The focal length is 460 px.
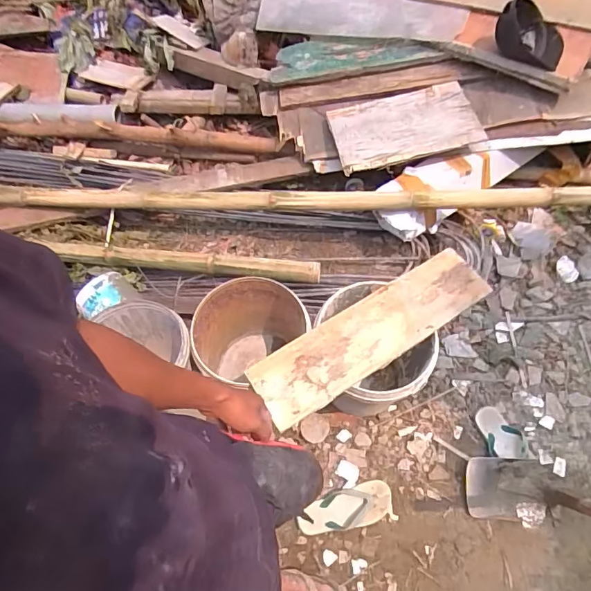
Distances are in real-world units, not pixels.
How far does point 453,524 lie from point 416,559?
0.14m

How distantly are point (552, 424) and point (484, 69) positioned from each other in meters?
1.19

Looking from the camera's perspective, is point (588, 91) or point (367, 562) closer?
point (367, 562)

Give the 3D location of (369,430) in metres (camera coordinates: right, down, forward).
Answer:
(0.224, 0.407, 1.392)

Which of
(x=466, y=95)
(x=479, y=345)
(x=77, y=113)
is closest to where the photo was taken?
(x=479, y=345)

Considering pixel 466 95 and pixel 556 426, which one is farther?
pixel 466 95

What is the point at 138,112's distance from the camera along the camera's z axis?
1.90 m

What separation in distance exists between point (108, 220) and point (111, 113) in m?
0.47

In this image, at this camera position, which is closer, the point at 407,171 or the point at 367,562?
the point at 367,562

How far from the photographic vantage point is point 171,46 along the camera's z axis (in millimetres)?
1939

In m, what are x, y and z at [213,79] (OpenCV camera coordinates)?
(-0.347, -0.916, 1.960)

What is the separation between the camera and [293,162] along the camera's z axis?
173.4cm

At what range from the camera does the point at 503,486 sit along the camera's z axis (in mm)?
1282

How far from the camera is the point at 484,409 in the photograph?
1407mm

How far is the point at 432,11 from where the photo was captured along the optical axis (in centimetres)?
164.7

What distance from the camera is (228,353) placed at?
1.51m

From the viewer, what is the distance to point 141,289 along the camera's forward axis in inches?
62.23

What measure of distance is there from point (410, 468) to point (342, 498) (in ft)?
0.71

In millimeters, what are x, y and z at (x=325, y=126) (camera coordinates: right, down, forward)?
(109, -613, 1676)

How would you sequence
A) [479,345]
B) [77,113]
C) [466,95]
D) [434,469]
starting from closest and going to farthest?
[434,469] < [479,345] < [466,95] < [77,113]

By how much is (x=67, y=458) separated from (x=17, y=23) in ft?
8.29

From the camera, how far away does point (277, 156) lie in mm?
1775

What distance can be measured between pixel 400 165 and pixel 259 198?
0.49 meters
